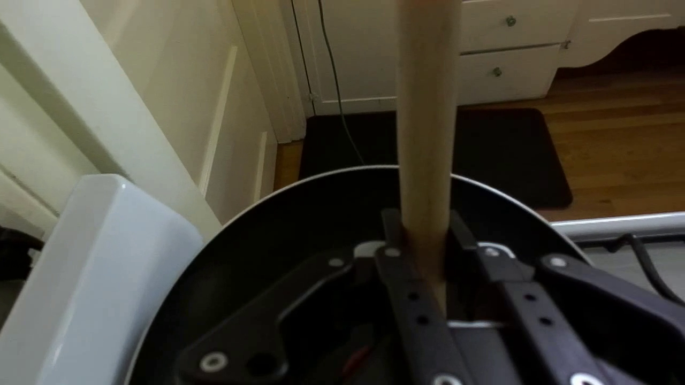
est. distance pixel (402, 239) to the pan @ (320, 225): 5.1 inches
est. distance pixel (199, 51) to pixel (222, 300): 33.2 inches
est. distance pixel (84, 249) to pixel (247, 359): 7.4 inches
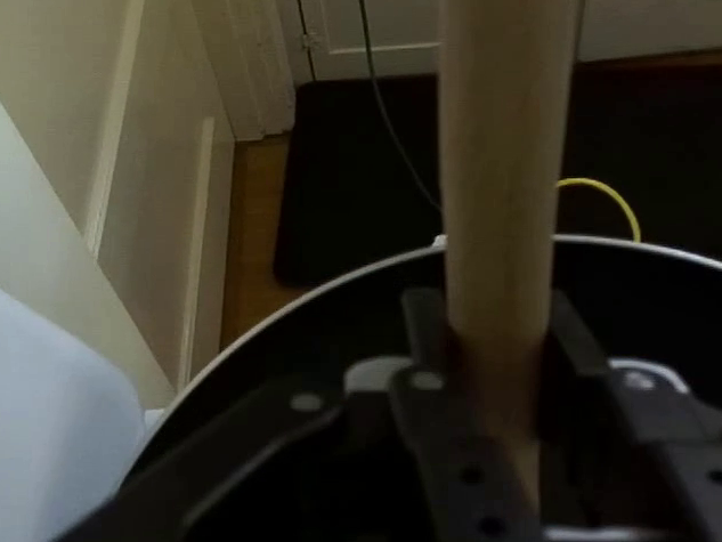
est. distance pixel (721, 153) to pixel (311, 87): 31.1 inches
est. distance pixel (3, 375) to pixel (167, 14): 42.8 inches
est. distance pixel (11, 16) to pixel (692, 153): 47.8 inches
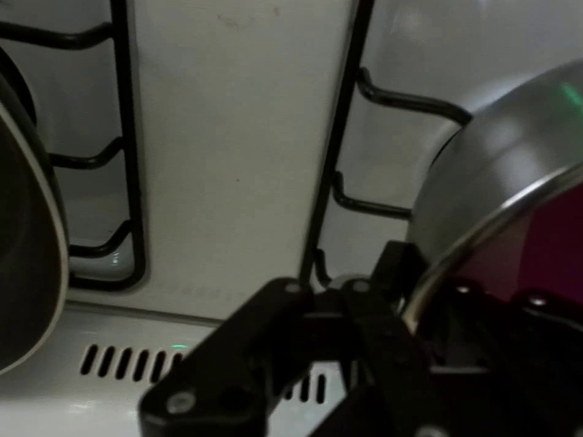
est. distance pixel (233, 205) to pixel (528, 77): 7.0 inches
est. distance pixel (180, 68) to pixel (41, 308): 5.4 inches
est. distance pixel (209, 197) to pixel (198, 300): 3.4 inches
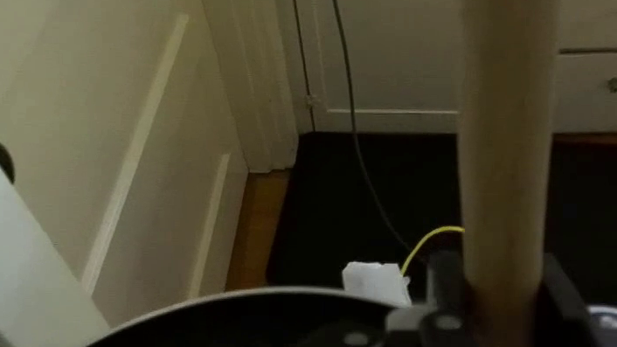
est. distance the handle @ (511, 102) to pixel (341, 75): 59.7 inches
est. distance pixel (159, 100) to pixel (181, 266): 12.2 inches
est. distance pixel (359, 215) to pixel (599, 38): 27.1 inches
